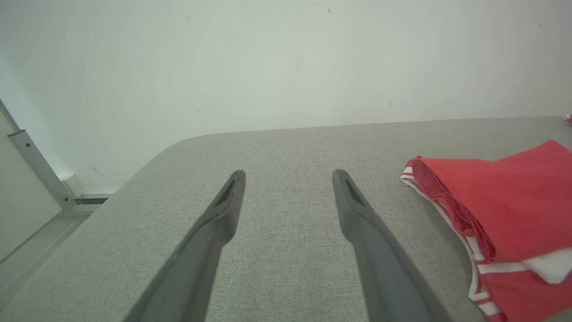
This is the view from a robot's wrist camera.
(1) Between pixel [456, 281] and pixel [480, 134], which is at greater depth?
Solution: pixel [480, 134]
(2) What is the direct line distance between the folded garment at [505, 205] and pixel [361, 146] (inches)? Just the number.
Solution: 8.5
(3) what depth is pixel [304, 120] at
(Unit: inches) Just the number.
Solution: 27.2
